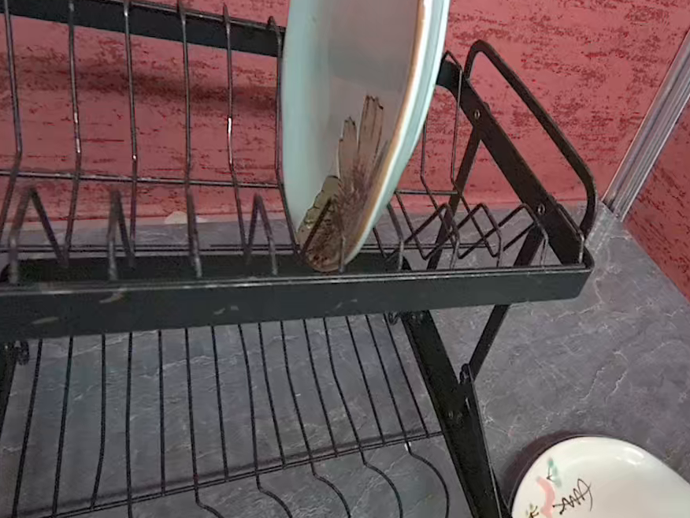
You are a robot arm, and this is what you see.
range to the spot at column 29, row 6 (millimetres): 321
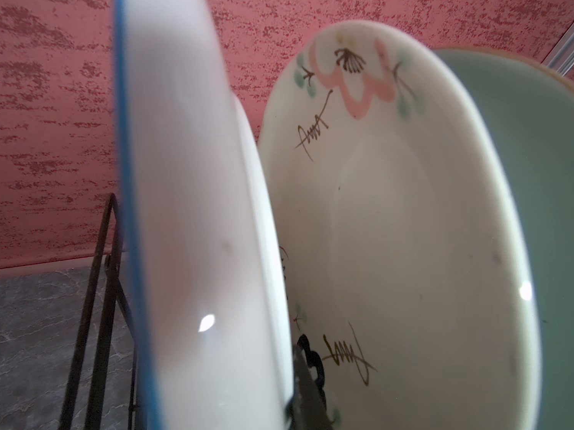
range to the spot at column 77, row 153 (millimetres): 308
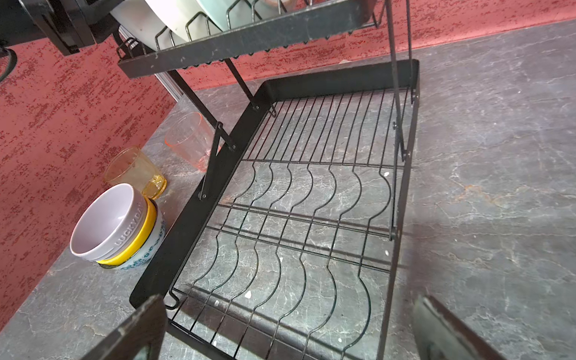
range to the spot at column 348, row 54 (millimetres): 558
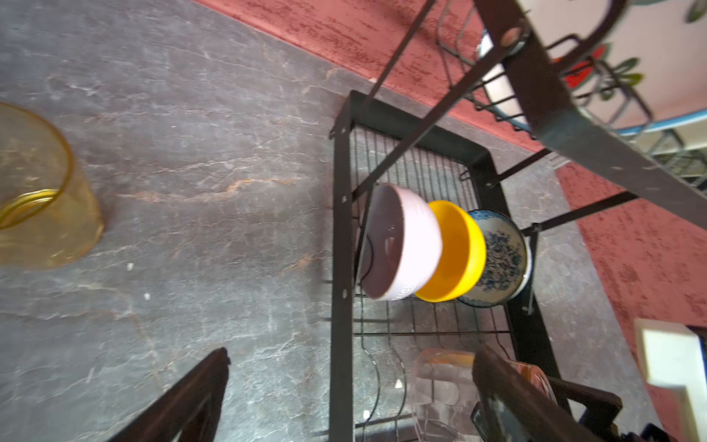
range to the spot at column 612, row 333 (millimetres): 523
